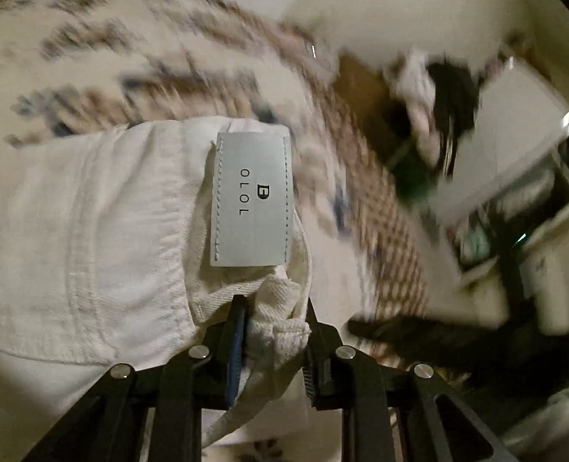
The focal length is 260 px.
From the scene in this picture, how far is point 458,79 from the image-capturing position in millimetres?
1287

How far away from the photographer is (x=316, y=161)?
0.39 meters

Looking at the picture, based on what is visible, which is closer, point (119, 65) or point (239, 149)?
point (239, 149)

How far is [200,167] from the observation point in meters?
0.17

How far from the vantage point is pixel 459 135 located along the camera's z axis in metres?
1.42

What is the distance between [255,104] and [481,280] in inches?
101.89

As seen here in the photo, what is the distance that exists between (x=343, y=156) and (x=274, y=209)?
1.182 ft

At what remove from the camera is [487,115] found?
1651 mm

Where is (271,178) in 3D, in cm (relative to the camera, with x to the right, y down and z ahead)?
(-0.7, -3.0, 14.7)

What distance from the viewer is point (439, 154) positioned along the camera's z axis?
56.91 inches

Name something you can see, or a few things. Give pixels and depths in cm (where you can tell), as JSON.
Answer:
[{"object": "white pants", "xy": [98, 243]}, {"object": "grey label", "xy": [251, 201], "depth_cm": 14.3}]

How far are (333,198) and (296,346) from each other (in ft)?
0.96

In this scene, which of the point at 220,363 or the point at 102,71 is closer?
the point at 220,363

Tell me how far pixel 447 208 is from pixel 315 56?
172.4cm

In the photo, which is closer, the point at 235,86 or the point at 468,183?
the point at 235,86

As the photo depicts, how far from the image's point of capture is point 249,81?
0.44 meters

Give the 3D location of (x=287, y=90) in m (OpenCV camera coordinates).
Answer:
(0.008, -0.302, 0.507)

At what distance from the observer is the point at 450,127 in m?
1.35
